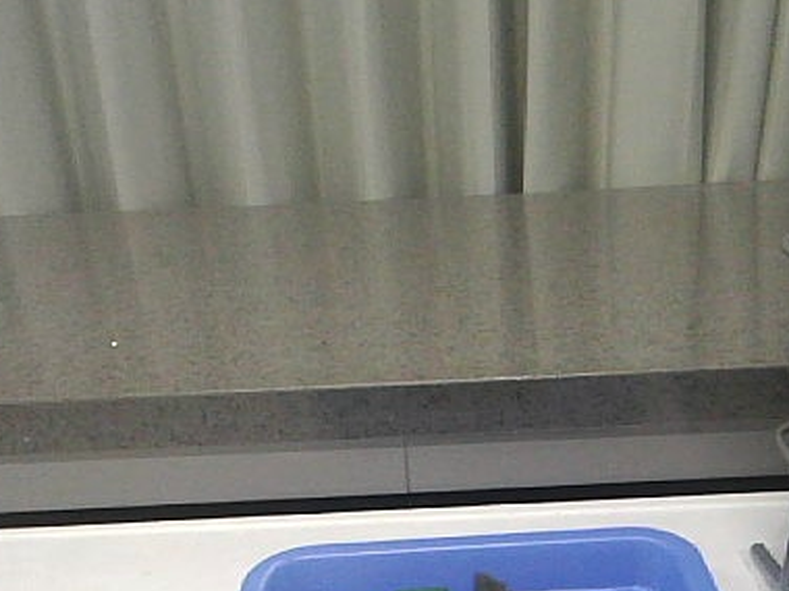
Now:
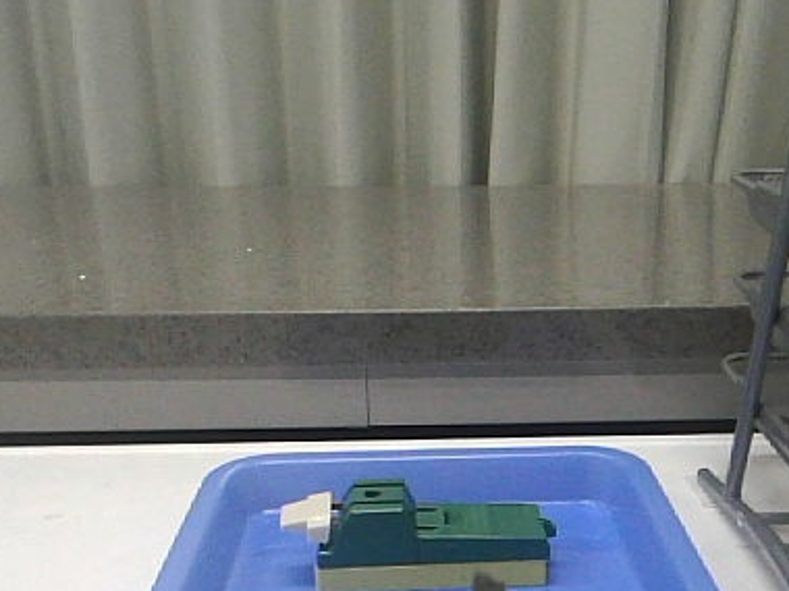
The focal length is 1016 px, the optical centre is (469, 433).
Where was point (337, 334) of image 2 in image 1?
[373, 407]
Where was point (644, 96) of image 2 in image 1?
[684, 94]
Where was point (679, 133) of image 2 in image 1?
[721, 130]
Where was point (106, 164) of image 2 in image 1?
[136, 188]
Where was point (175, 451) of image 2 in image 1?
[211, 528]
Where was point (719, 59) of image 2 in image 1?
[762, 51]
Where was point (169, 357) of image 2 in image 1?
[204, 435]
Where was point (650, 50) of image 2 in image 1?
[689, 46]
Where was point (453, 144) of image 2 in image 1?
[486, 152]
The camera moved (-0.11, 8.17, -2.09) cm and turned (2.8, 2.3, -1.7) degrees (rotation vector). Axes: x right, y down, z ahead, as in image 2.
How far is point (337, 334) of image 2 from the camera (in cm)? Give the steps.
Same point in image 1: (373, 407)
Lens distortion: small
Without the rotation = (373, 407) rotated by (-2.8, -2.3, 1.7) degrees = (332, 453)
Parallax in y = 453 - 334 = 119 px
Pixels from centre = 453 - 433 = 20 px
Depth = (focal length * move down - pixels from centre * move ahead) / parallax = (1016 * 8.17 - 20 * (-2.09)) / 119 = (8300.72 - (-41.8)) / 119 = 8342.52 / 119 = 70.1 cm
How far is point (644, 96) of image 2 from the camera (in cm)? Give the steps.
Same point in image 1: (684, 94)
Lens distortion: small
Without the rotation = (684, 94) rotated by (-2.8, -2.3, 1.7) degrees = (648, 156)
Parallax in y = 156 - 96 = 60 px
Pixels from centre = 156 - 433 = -277 px
Depth = (focal length * move down - pixels from centre * move ahead) / parallax = (1016 * 8.17 - (-277) * (-2.09)) / 60 = (8300.72 - 578.93) / 60 = 7721.79 / 60 = 128.7 cm
